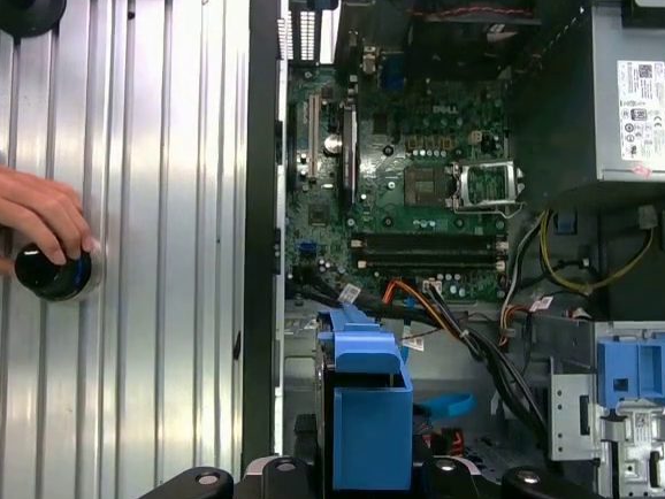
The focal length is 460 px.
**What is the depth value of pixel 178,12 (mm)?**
Roughly 502 mm

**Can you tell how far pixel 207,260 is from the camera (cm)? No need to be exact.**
Roughly 48 cm

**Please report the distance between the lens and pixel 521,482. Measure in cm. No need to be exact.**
Roughly 11 cm

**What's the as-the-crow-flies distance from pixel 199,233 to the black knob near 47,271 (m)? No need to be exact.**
Roughly 0.14 m

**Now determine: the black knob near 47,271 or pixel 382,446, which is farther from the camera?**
The black knob near 47,271

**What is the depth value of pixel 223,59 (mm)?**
Roughly 499 mm

